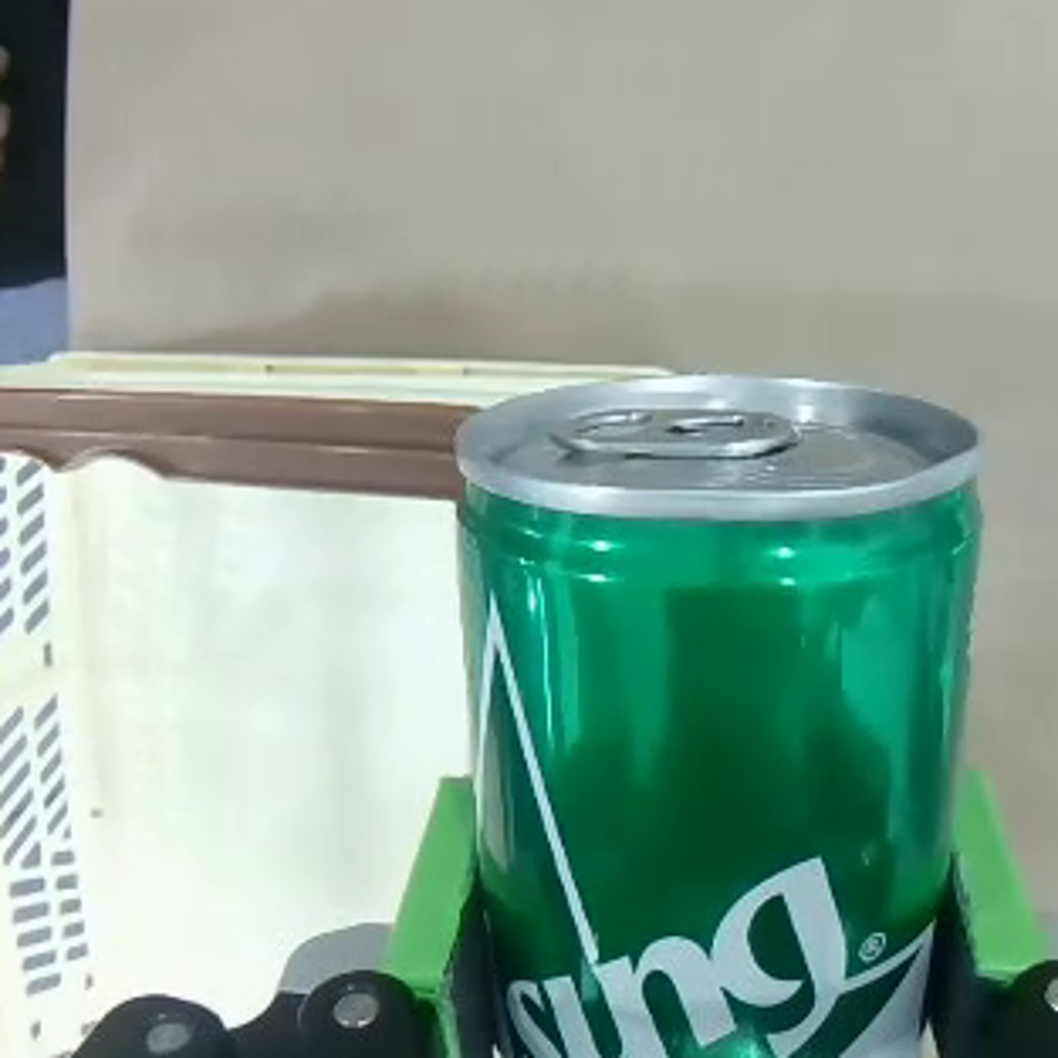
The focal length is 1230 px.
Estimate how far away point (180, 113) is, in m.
0.424
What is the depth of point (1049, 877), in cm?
40.3
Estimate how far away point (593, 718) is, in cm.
10.5
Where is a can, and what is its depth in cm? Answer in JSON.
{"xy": [718, 572], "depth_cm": 10.0}
